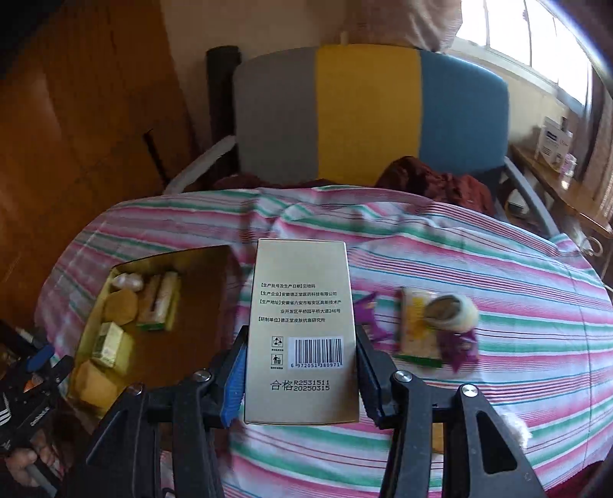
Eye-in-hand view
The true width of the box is 49 mm.
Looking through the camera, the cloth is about 308 mm away.
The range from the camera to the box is 104 mm.
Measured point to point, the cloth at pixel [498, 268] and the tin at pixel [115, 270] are 707 mm apart.
